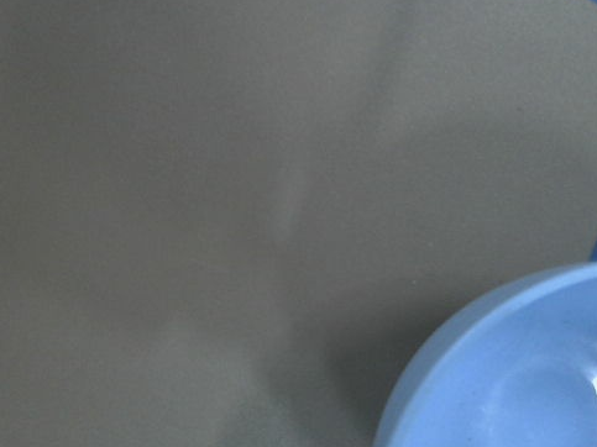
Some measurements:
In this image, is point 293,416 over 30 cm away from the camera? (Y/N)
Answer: N
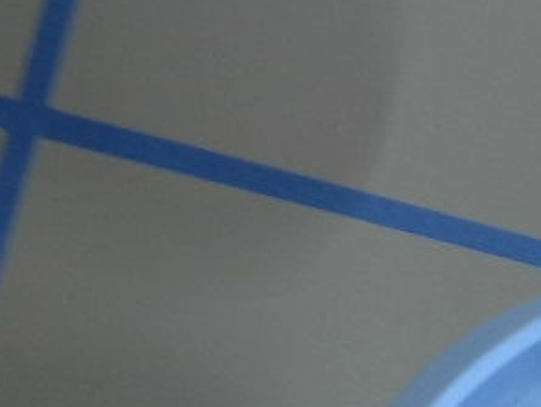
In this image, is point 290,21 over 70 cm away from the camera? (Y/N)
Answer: N
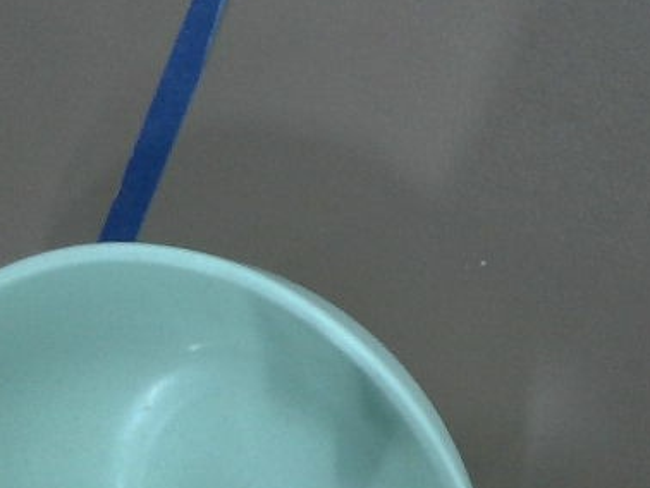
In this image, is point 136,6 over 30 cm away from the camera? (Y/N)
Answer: N
